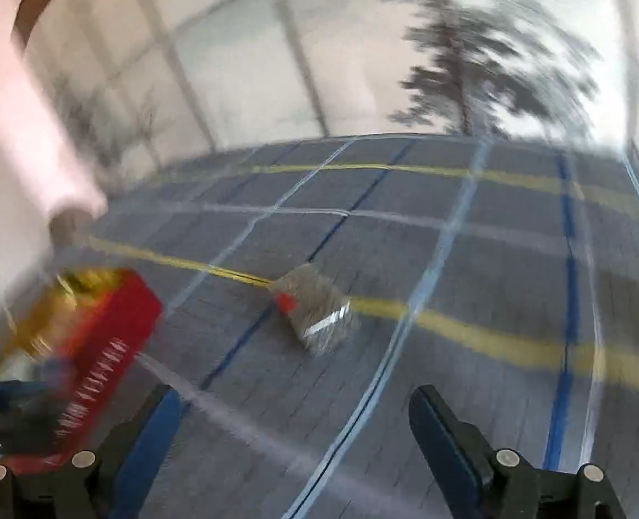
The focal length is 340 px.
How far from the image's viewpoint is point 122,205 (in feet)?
2.175

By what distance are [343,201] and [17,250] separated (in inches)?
125.53

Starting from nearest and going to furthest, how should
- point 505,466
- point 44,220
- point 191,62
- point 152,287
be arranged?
point 505,466
point 152,287
point 191,62
point 44,220

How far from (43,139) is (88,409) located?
10.652ft

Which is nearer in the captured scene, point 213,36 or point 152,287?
point 152,287

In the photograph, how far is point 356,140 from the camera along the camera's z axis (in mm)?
512

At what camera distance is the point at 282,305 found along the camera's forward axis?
21.5cm

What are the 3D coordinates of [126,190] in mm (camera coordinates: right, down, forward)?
(-1221, -479, 1900)

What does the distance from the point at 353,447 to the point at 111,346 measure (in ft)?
0.660

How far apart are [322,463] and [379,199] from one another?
0.852 feet

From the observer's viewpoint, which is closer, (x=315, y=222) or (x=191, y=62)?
(x=315, y=222)

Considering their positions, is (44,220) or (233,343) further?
(44,220)

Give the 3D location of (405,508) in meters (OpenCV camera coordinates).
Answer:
(0.042, 0.111, 0.120)

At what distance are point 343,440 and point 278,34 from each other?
1.114 meters

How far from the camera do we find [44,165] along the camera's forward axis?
2.218m

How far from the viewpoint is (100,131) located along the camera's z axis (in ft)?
5.204

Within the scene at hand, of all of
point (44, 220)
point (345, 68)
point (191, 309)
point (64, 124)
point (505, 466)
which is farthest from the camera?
point (44, 220)

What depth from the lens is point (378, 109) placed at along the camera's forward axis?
944 millimetres

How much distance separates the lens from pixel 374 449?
14.9 centimetres

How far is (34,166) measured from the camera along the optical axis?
7.016 feet

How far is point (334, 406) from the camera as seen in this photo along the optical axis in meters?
0.176

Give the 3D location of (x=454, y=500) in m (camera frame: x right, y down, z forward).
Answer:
(0.035, 0.058, 0.064)

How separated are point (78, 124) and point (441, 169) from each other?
219.9cm
